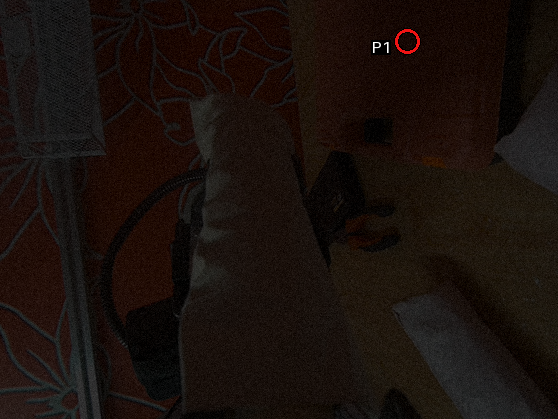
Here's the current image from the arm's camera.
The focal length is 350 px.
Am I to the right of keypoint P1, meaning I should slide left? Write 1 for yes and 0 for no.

0

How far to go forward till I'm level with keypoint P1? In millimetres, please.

approx. 263 mm

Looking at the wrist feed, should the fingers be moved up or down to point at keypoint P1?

up

